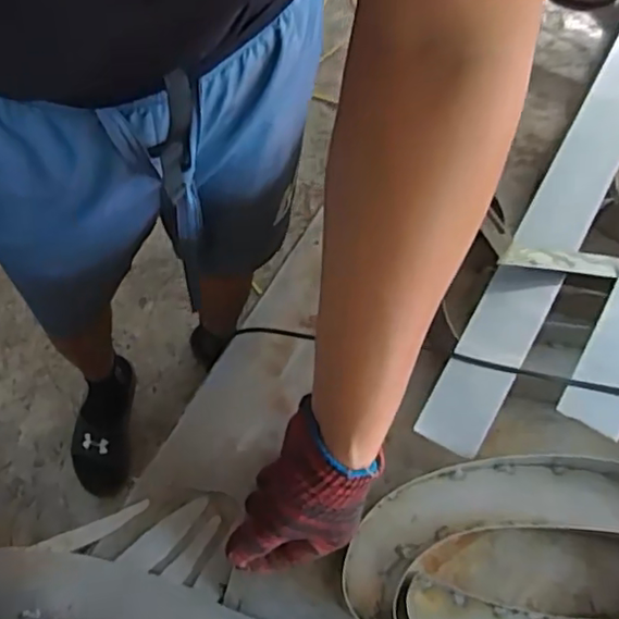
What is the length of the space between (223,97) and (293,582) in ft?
1.332

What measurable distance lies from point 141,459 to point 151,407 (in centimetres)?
11.4

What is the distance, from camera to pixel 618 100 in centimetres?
66.9

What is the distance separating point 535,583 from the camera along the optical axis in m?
0.543

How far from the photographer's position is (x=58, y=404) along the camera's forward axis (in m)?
1.276

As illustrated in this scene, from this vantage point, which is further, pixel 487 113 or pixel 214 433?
pixel 214 433

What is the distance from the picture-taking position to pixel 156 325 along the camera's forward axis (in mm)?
1373

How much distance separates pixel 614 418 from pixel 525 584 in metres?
0.151

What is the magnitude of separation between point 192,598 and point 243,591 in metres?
0.043

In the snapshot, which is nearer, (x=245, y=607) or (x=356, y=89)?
(x=356, y=89)

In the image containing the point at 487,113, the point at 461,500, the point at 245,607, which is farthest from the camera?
the point at 461,500

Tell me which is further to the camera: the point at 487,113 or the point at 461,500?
the point at 461,500

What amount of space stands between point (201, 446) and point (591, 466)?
0.337 m

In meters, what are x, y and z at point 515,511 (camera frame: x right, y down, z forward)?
(0.169, 0.173, 0.563)

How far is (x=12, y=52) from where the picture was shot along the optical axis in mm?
356

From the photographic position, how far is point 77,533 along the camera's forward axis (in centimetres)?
51.3

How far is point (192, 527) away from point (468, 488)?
23.7 cm

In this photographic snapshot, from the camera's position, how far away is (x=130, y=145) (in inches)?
20.89

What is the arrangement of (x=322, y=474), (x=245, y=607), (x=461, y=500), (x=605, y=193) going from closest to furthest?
(x=322, y=474) < (x=245, y=607) < (x=461, y=500) < (x=605, y=193)

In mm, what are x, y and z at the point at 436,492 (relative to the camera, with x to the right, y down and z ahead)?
(104, 157, 557)

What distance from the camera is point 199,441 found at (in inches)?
21.81

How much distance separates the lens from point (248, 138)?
605mm

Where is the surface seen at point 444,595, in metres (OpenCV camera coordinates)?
(0.107, 0.235, 0.529)
